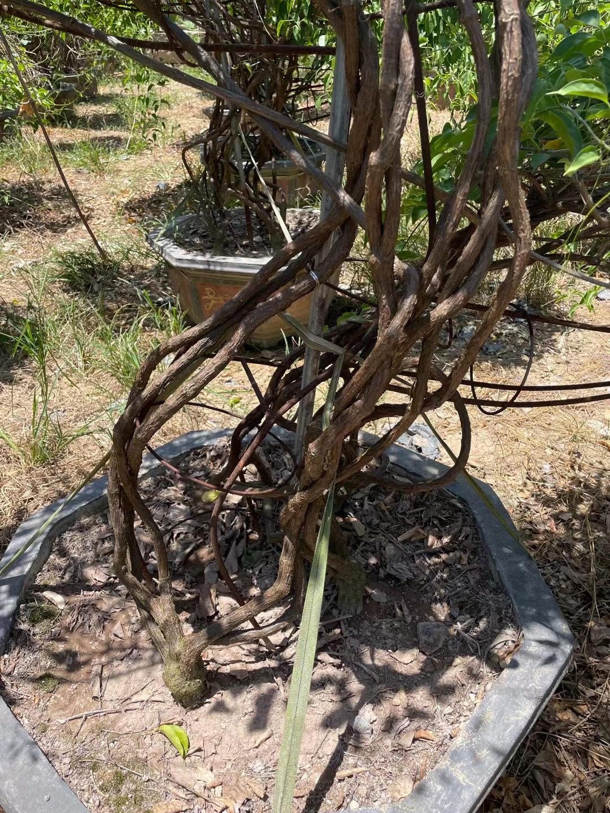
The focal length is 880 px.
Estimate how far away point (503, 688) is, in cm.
144.3
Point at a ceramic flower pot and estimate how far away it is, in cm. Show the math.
Position in the image: (216, 282)
Endpoints: (146, 238), (293, 329)
Span in pixels = √((293 − 146)² + (329 − 238)²) = 173 px
Real span ≈ 53.7 cm
Distance from the camera = focal length × real span / span in pixels = 880 × 53.7 / 173 = 273.2 cm
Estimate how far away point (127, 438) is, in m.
1.424
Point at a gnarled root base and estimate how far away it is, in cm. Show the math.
Position in the image: (351, 587)
Endpoints: (349, 559), (351, 615)
Span in pixels = √((351 − 349)² + (615 − 559)²) = 56 px
Real span ≈ 10.5 cm
Distance from the camera = focal length × real span / span in pixels = 880 × 10.5 / 56 = 165.0 cm
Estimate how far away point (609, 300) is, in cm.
314.1
